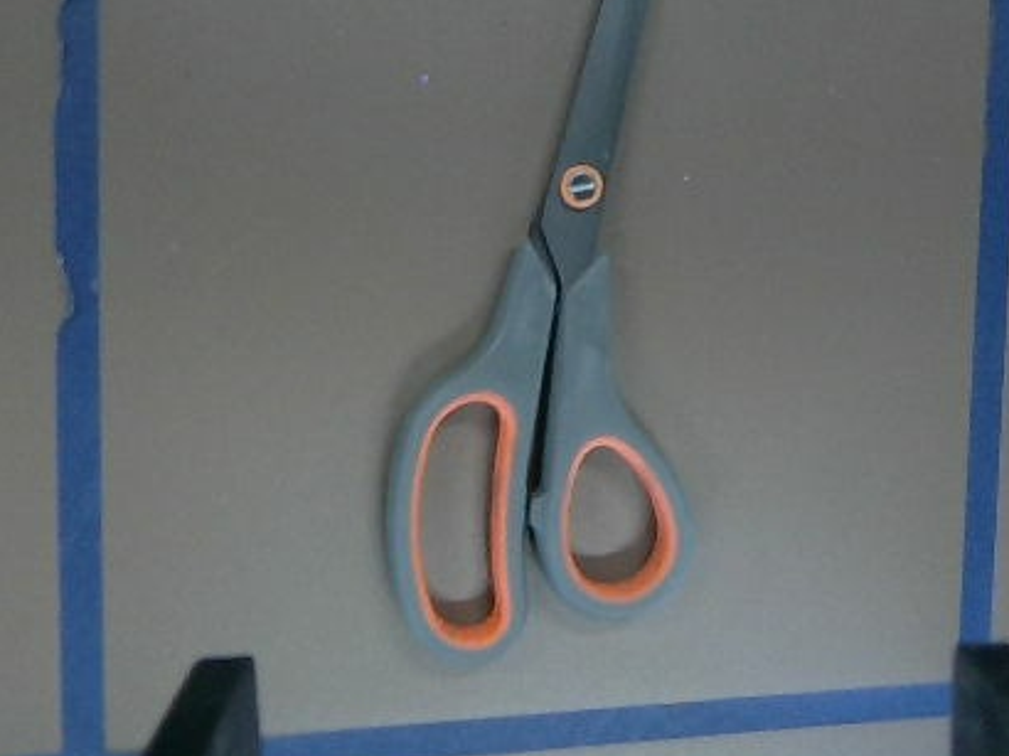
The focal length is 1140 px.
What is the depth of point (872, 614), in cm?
31.8
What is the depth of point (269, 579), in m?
0.283
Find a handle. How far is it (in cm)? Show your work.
Position in the image: (498, 378)
Opposite edges: (398, 441), (530, 455)
Span in the image = sqrt((530 - 398)**2 + (455 - 441)**2) = 133 px
Physical span ~ 3.3 cm
Depth = focal length * physical span / span in the image = 1140 * 3.3 / 133 = 28.3 cm
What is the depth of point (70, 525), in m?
0.273
